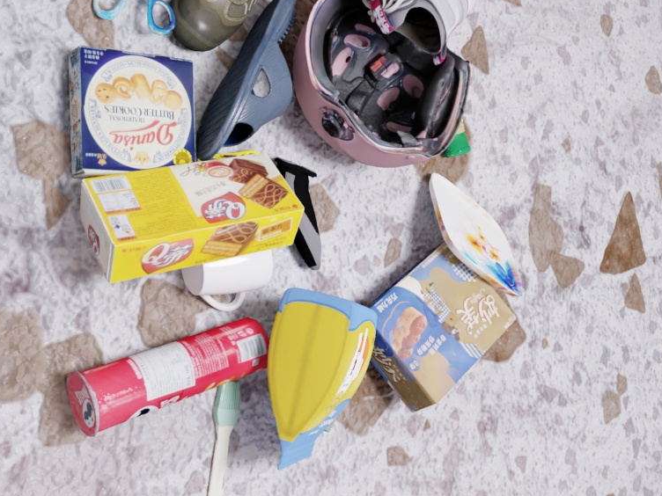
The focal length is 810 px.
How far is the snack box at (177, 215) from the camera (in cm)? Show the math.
Edges: (86, 235), (294, 194)
Actual size parallel to the image plane ≈ 24.2 cm
Size in the image = √((294 − 86)² + (235 − 194)²) = 212 px
Distance = focal length × actual size / size in the image = 810 × 24.2 / 212 = 92.5 cm
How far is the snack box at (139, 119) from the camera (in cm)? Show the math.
Edges: (114, 49), (114, 173)
Actual size parallel to the image plane ≈ 14.4 cm
Size in the image = 173 − 49 = 124 px
Distance = focal length × actual size / size in the image = 810 × 14.4 / 124 = 94.1 cm
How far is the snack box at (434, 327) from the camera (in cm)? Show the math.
Edges: (485, 280), (387, 382)
Actual size parallel to the image plane ≈ 20.0 cm
Size in the image = √((485 − 387)² + (382 − 280)²) = 141 px
Distance = focal length × actual size / size in the image = 810 × 20.0 / 141 = 114.9 cm
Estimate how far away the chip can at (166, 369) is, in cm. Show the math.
Edges: (70, 408), (267, 344)
Actual size parallel to the image plane ≈ 23.8 cm
Size in the image = √((267 − 70)² + (408 − 344)²) = 207 px
Distance = focal length × actual size / size in the image = 810 × 23.8 / 207 = 93.1 cm
